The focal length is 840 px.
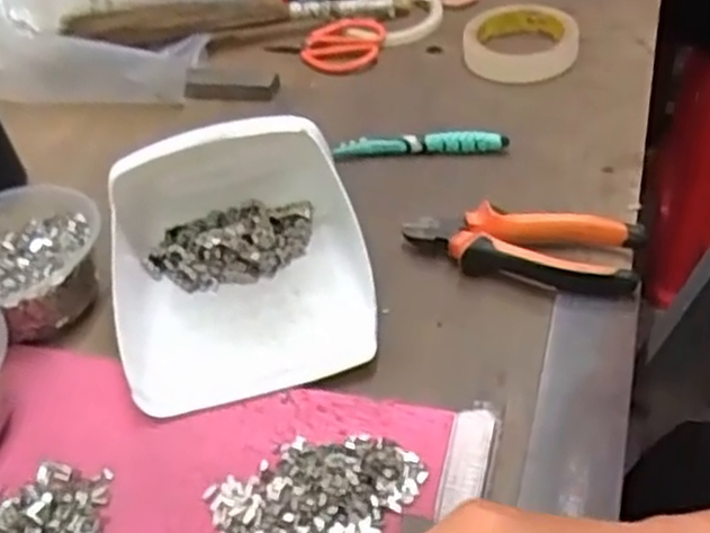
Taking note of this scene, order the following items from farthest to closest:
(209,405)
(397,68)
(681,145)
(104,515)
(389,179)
(681,145) → (397,68) → (389,179) → (209,405) → (104,515)

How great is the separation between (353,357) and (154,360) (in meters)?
0.118

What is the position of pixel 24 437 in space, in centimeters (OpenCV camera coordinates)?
(-18.5, 9.6, 47.7)

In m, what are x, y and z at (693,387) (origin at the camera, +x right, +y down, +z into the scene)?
(0.426, 0.152, 1.044)

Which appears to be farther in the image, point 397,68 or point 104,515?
point 397,68

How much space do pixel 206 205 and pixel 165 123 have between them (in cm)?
17.5

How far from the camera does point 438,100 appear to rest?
721 millimetres

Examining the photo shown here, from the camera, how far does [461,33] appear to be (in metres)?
0.741

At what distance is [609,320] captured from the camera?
1.614 feet

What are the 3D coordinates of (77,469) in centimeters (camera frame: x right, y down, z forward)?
(-15.0, 11.0, 46.1)

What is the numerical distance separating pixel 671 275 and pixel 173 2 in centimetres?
98.2

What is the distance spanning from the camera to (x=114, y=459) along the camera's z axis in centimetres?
46.3

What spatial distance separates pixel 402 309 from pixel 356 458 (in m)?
0.122

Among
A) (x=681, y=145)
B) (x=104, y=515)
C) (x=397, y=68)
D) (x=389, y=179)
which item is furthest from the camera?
(x=681, y=145)

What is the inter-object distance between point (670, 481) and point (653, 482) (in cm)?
1.2

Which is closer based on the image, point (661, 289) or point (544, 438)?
point (544, 438)

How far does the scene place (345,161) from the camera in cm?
64.8

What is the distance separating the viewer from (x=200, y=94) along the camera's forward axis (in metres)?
0.737

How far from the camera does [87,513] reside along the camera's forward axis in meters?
0.438

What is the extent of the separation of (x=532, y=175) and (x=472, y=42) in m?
0.160

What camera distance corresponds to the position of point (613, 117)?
0.635 metres

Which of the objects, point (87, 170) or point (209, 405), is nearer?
point (209, 405)

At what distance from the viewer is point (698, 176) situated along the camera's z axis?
4.362 ft
